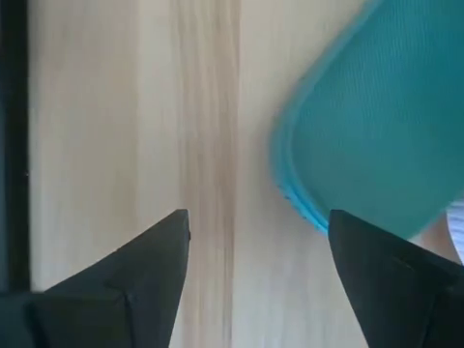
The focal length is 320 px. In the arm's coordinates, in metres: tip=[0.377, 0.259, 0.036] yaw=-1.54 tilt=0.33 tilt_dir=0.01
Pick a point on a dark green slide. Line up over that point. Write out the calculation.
Dark green slide: at (416, 105)
Where the gripper would land: (258, 207)
Gap right in the picture ≈ 0.068 m
Gap up in the picture ≈ 0.047 m
Picture right, in the arm's axes = (cos(yaw), sin(yaw)) = (cos(-1.54), sin(-1.54)) = (0.031, -1.000)
Picture up, in the arm's axes = (-sin(yaw), cos(yaw)) = (1.000, 0.031)
Move = gap right × picture right + gap up × picture up = 0.068 × (0.031, -1.000) + 0.047 × (1.000, 0.031) = (0.049, -0.067) m
Goal = tip + move = (0.377, 0.259) + (0.049, -0.067) = (0.426, 0.192) m
Distance to move = √(0.049² + (-0.067)²) = 0.083 m
Already lined up (within 0.02 m)? 0.083 ≥ 0.02, so no
